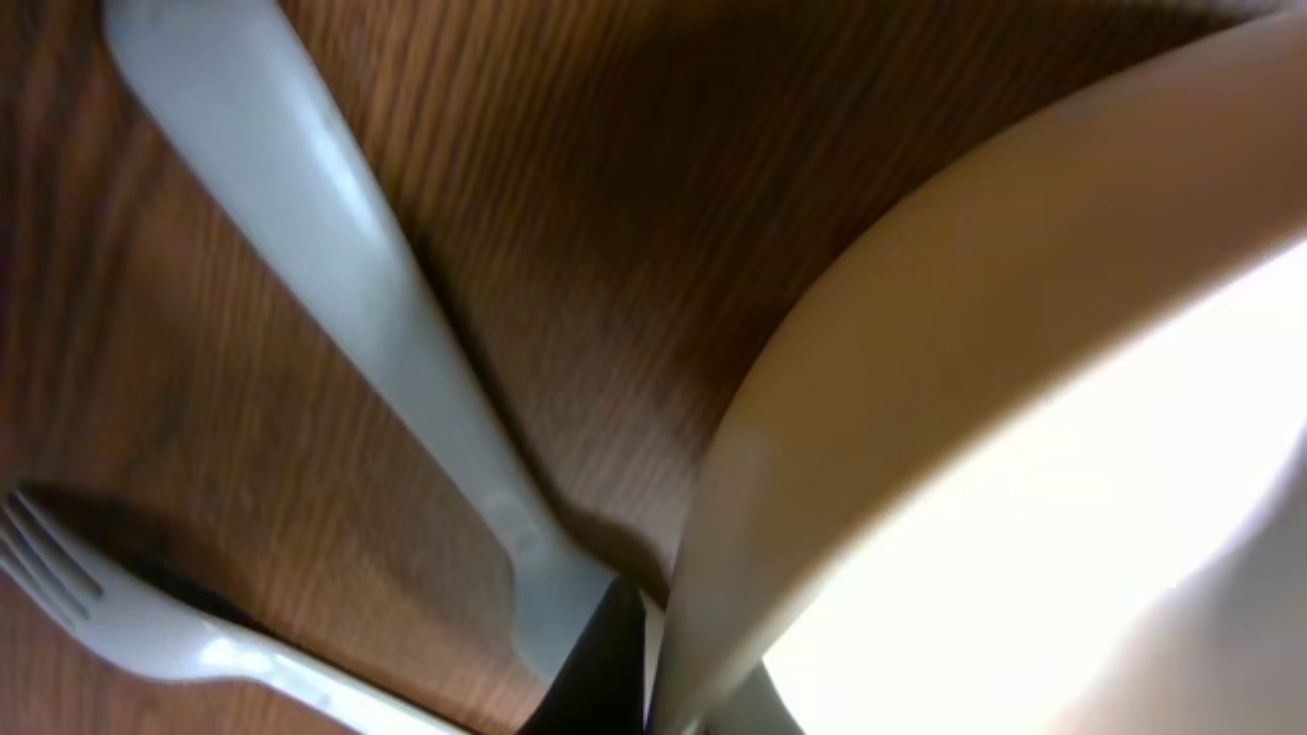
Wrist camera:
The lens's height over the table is 9.4 cm.
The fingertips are 3.2 cm off the table.
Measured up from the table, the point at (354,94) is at 0.0 cm.
